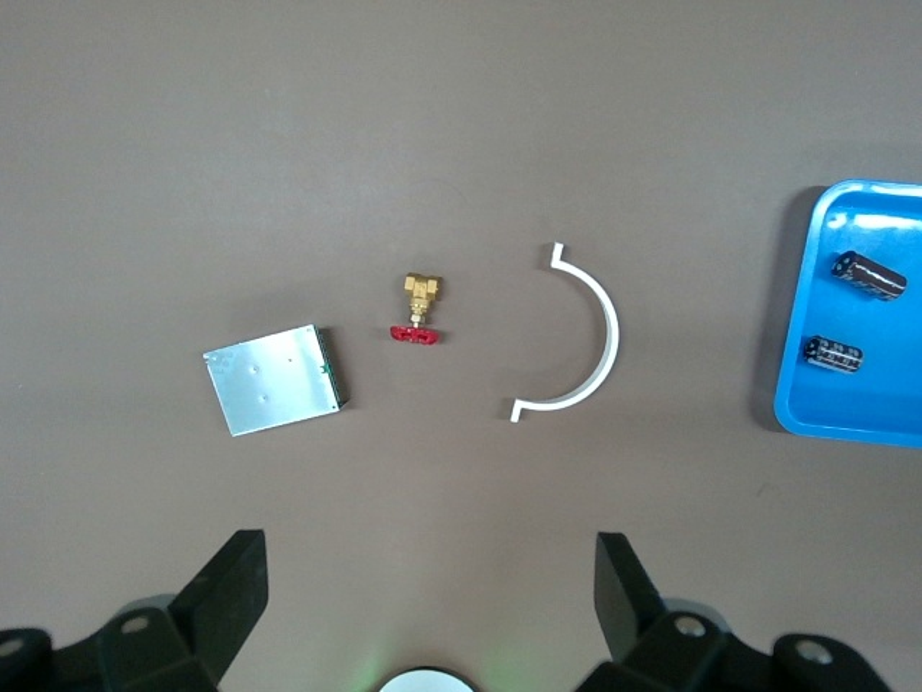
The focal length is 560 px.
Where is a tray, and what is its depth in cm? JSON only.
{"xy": [869, 216], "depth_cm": 57.3}
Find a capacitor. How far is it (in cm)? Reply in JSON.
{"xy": [824, 352], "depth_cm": 57.4}
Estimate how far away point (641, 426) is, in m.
0.628
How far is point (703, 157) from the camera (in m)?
0.575
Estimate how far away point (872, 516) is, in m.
0.631
